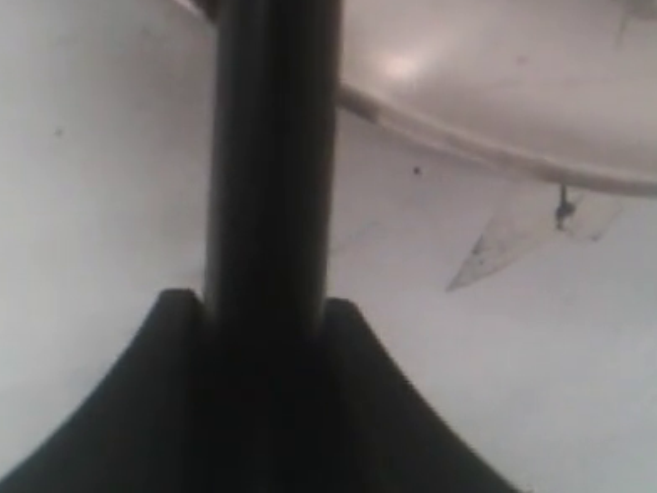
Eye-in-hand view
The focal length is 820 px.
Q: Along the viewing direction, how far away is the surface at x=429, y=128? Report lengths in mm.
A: 124 millimetres
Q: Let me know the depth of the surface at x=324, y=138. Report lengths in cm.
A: 10.6 centimetres
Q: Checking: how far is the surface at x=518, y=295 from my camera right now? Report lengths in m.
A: 0.153 metres
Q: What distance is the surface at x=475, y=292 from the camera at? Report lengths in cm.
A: 15.1 centimetres
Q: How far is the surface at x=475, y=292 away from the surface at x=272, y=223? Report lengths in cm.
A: 5.8 centimetres
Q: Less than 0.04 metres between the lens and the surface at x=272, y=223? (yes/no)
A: No
